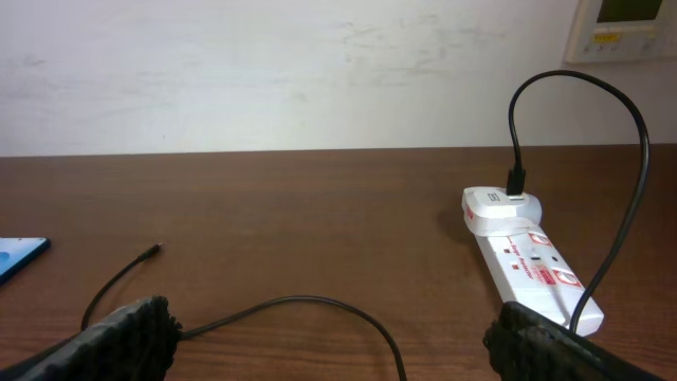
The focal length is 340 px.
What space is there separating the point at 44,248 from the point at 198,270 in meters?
0.209

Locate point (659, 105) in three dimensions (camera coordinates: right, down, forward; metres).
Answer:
(0.528, -0.137, 0.555)

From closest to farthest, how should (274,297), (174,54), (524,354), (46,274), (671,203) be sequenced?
1. (524,354)
2. (274,297)
3. (46,274)
4. (671,203)
5. (174,54)

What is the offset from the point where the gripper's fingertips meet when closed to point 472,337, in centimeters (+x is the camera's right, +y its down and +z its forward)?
(11.2, 8.5, 18.3)

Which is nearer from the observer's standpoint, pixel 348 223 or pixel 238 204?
pixel 348 223

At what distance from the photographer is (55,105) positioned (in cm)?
59.9

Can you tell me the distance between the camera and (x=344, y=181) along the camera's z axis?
518mm

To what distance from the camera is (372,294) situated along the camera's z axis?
0.323 m

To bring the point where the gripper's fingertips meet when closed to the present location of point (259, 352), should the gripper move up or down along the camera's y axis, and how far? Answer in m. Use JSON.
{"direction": "down", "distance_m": 0.097}

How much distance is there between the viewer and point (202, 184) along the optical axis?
53.0cm

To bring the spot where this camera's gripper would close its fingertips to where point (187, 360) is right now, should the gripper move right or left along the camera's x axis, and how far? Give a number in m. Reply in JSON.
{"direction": "left", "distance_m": 0.118}

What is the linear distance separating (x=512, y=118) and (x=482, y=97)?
9.97 inches

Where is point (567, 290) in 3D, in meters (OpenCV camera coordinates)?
(0.193, 0.084, 0.283)

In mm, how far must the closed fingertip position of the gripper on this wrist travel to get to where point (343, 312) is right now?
224

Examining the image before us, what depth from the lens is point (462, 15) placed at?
1.656 ft

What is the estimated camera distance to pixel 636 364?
0.824 ft

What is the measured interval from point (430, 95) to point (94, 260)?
1.711ft

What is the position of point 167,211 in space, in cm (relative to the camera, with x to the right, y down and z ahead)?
(-23.0, 3.0, 47.0)

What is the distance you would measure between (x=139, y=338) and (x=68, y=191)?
59.1 centimetres

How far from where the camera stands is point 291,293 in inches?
12.91

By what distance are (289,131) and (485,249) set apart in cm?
38.6

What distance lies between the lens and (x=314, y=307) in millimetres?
312

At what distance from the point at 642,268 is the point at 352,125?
42.3 cm

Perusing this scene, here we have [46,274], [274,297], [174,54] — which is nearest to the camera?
[274,297]

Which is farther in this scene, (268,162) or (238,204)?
(268,162)

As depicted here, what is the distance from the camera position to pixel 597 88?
0.548 meters

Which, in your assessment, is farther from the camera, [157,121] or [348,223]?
[157,121]
